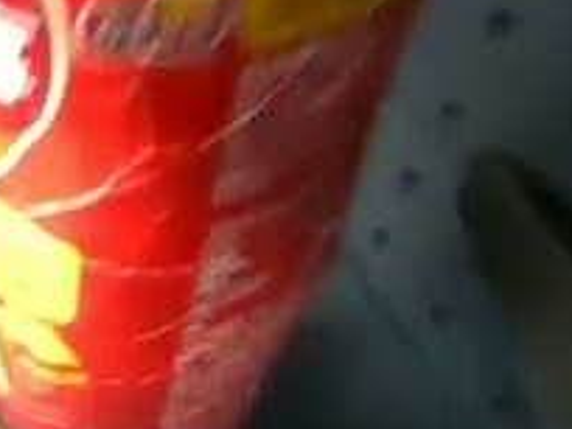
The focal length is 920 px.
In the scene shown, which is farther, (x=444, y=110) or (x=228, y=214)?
(x=444, y=110)

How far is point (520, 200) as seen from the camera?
0.391ft

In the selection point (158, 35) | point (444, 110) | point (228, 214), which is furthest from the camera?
point (444, 110)

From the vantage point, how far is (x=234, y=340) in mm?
122

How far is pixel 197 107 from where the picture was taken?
0.08m

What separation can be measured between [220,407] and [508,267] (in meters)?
0.05

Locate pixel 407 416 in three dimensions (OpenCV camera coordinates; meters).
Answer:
(0.030, 0.053, 0.260)

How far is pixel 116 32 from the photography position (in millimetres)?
74

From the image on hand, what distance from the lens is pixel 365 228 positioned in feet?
0.85

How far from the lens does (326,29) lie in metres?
0.08

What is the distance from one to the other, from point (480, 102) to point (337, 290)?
0.09 m

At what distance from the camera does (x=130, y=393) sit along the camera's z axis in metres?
0.12

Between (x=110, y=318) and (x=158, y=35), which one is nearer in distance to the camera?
(x=158, y=35)

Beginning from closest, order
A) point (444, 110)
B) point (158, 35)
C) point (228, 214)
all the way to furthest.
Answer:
point (158, 35)
point (228, 214)
point (444, 110)

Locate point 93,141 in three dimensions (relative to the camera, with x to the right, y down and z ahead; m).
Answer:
(-0.018, -0.007, 0.085)

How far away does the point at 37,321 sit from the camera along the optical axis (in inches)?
4.38

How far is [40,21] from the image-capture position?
74 mm

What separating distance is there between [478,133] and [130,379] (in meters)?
0.12

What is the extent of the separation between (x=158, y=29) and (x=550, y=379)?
63 mm

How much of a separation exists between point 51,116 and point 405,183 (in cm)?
16.4

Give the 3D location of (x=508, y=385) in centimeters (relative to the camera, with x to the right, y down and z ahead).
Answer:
(5.0, 4.0, 23.9)

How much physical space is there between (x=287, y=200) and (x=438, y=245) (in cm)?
14.3
